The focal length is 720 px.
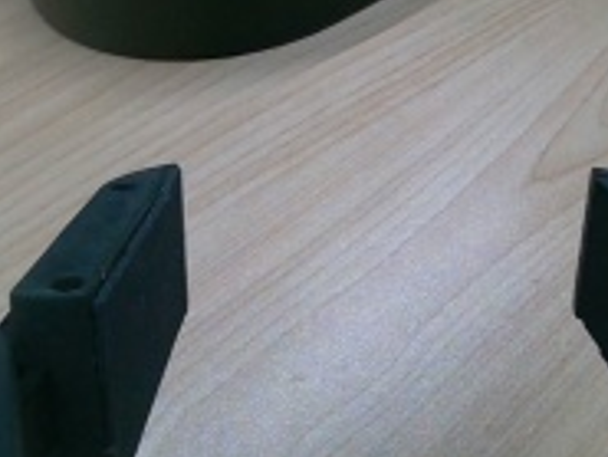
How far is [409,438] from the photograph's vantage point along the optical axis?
0.149 meters

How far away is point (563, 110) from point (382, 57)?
0.194 ft

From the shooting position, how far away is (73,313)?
0.071m

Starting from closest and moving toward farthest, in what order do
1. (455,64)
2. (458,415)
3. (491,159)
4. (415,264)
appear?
(458,415), (415,264), (491,159), (455,64)

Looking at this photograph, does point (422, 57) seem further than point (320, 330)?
Yes

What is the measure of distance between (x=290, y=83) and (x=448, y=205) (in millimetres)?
68

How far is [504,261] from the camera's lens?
17.4cm

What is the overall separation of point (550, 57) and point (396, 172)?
0.071 m

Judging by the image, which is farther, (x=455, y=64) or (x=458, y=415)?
(x=455, y=64)

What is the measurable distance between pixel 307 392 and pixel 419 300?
0.113 feet

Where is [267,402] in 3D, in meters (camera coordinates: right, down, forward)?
(-0.008, 0.037, 0.157)

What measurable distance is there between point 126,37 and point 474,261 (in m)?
0.134

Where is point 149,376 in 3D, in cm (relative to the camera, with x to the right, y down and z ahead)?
(-1.9, 1.8, 8.8)

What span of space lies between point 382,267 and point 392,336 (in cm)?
1.9

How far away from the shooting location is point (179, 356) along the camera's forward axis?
165 millimetres

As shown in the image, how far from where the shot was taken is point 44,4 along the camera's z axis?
0.242 m

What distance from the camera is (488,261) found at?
175mm

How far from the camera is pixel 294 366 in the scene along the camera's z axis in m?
0.161

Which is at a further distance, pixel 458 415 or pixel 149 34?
pixel 149 34

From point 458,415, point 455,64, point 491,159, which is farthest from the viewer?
point 455,64

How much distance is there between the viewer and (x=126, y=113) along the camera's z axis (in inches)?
8.67

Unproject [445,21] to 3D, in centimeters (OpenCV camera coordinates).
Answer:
(4.8, -7.1, 23.8)

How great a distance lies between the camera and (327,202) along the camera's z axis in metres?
0.191
